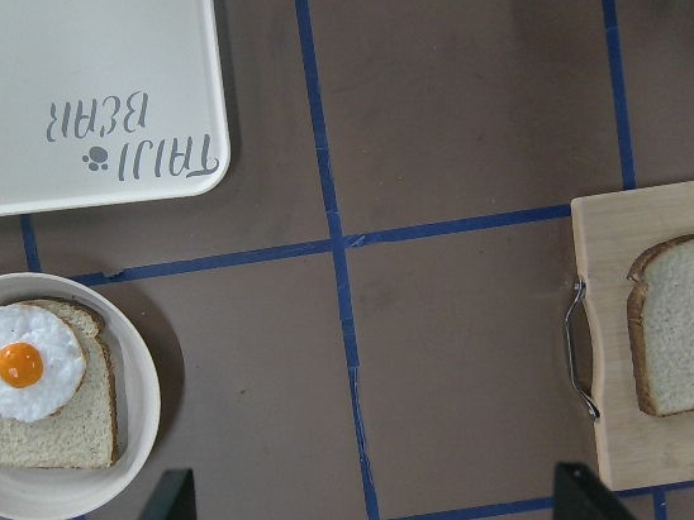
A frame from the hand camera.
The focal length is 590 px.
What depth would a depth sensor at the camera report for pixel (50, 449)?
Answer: 45.8 cm or so.
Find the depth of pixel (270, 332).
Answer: Somewhere near 47.2 cm.
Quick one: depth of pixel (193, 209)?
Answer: It's roughly 46.3 cm from the lens.
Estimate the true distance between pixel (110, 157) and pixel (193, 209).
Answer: They're about 7.6 cm apart.
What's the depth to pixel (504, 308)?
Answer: Depth: 47.5 cm.
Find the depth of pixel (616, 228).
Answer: I'd estimate 46.0 cm.
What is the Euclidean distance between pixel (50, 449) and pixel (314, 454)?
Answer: I get 21.1 cm.
